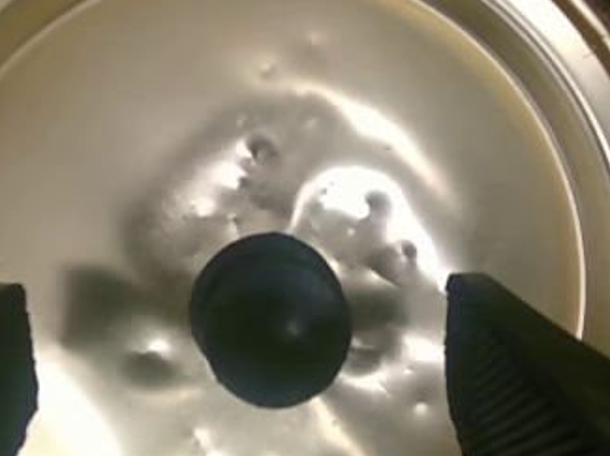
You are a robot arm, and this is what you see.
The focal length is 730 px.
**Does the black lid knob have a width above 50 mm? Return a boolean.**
False

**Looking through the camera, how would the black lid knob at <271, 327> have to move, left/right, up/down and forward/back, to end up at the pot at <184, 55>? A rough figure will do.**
19 mm to the left / 45 mm up / 31 mm forward

